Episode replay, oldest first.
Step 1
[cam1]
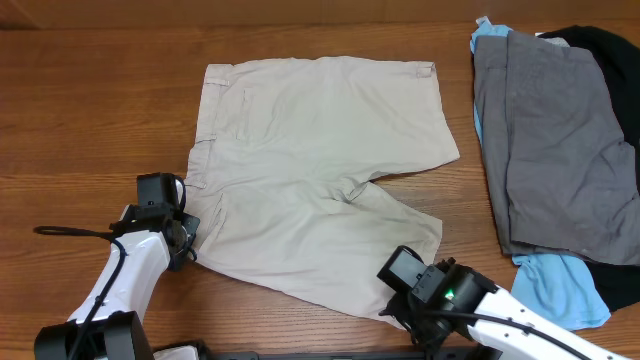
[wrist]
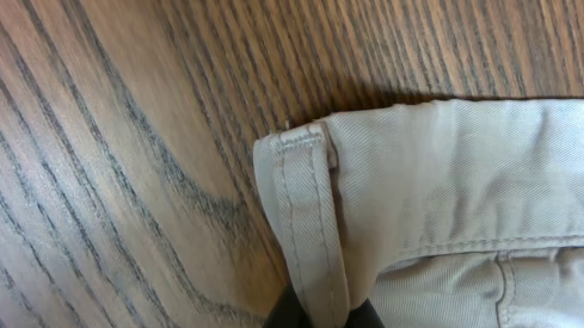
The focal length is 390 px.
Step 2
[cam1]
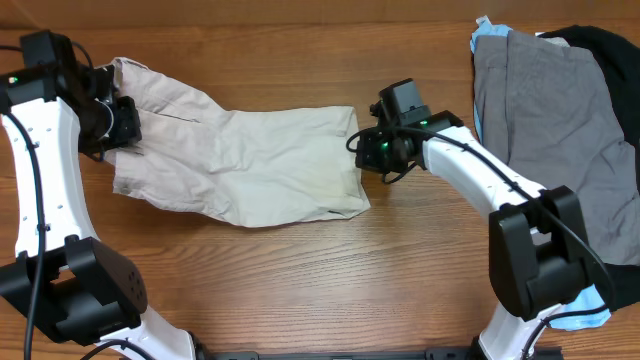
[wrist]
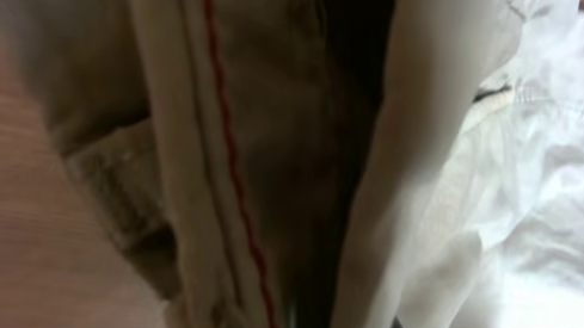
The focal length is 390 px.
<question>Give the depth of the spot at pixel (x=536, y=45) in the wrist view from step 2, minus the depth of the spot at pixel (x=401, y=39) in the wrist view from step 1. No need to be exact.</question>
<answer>7 inches</answer>
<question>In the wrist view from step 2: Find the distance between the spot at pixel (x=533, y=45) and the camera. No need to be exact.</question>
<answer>10 inches</answer>
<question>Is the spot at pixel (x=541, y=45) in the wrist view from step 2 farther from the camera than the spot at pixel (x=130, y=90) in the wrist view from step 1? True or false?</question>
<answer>True</answer>
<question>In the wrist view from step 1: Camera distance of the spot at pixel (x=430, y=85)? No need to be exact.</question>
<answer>4 inches</answer>
